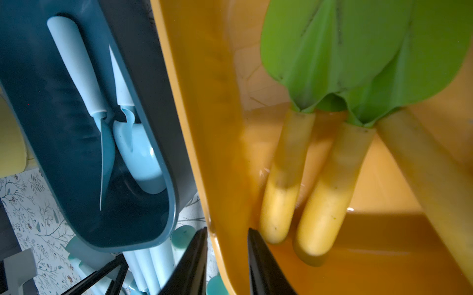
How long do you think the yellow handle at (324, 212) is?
9.9 cm end to end.
